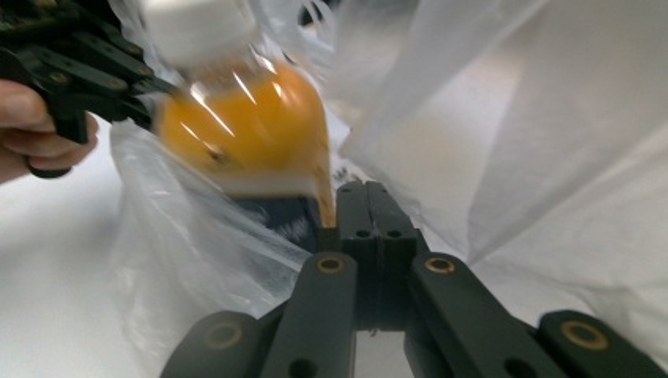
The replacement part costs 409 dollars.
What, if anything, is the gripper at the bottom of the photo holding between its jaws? It doesn't appear to be holding anything, as its jaws look closed together.
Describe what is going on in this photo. A dark gripper with brass-coloured rings at its joints reaches into the view beside a translucent plastic bag. A blurry container of orange contents with a white top is at the upper left, next to another dark gripper-like tool. Part of a person's hand shows at the left edge.
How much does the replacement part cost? The replacement part costs 409 dollars.
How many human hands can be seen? One human hand is partly visible.
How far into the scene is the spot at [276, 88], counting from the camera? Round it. 11cm.
